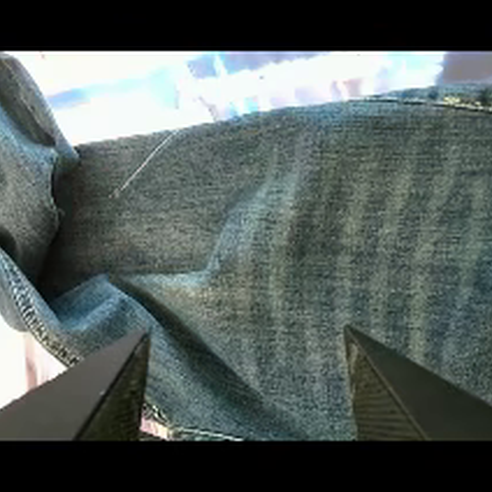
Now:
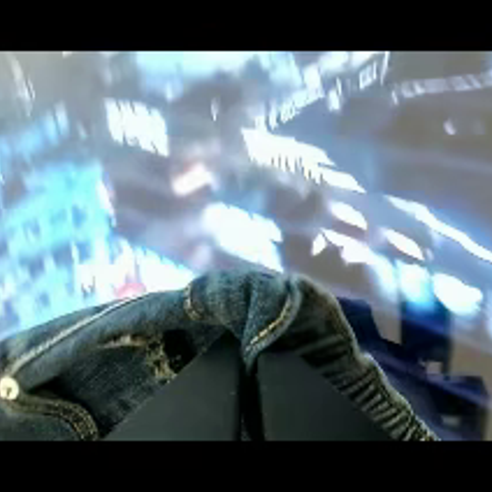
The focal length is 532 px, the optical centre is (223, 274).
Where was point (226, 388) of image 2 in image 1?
on the gripper
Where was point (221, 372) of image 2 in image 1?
on the gripper
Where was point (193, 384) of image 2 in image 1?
on the gripper
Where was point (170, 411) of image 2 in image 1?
on the gripper
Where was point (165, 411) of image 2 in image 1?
on the gripper
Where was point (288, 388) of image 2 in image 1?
on the gripper
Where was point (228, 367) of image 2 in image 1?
on the gripper
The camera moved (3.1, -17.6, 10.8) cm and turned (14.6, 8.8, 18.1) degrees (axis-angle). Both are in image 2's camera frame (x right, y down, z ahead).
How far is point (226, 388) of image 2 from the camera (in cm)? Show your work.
Same point in image 1: it moves with the camera, so can't triangulate
Depth by eye ≈ 12.1 cm
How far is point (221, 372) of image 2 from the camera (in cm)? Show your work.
Same point in image 1: it moves with the camera, so can't triangulate
Depth by eye ≈ 12.9 cm
